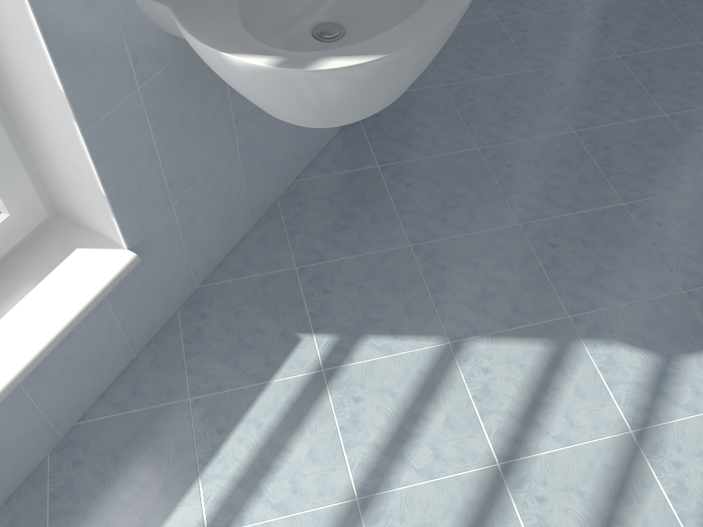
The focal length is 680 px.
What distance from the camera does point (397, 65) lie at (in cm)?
115

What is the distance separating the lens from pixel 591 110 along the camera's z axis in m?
2.32

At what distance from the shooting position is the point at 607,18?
266 centimetres

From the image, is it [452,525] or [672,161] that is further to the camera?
[672,161]

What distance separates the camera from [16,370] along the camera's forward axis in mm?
1320

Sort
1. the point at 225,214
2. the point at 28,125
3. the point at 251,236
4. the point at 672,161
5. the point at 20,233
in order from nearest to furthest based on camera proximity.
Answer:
the point at 28,125, the point at 20,233, the point at 225,214, the point at 251,236, the point at 672,161

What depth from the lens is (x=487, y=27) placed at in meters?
2.62

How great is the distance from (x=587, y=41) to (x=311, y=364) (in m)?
1.68

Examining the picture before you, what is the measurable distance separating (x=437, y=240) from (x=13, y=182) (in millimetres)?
1107

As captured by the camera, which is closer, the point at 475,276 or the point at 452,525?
the point at 452,525

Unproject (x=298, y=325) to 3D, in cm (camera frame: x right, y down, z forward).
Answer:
(-14, 16, 179)

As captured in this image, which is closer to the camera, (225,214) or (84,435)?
(84,435)

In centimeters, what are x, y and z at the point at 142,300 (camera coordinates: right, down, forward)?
(-51, 9, 165)

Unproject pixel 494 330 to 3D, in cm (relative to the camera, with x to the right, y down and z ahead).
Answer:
(37, 17, 178)

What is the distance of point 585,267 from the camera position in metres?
1.91

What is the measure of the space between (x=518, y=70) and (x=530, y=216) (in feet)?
2.29

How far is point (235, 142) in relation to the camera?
1.72 m

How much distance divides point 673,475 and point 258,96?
1226mm

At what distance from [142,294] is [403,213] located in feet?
2.62

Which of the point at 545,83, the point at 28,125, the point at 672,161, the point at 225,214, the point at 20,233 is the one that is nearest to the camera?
the point at 28,125

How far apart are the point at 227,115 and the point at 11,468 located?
3.05 ft

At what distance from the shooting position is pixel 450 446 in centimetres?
159

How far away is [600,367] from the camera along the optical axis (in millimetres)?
1718
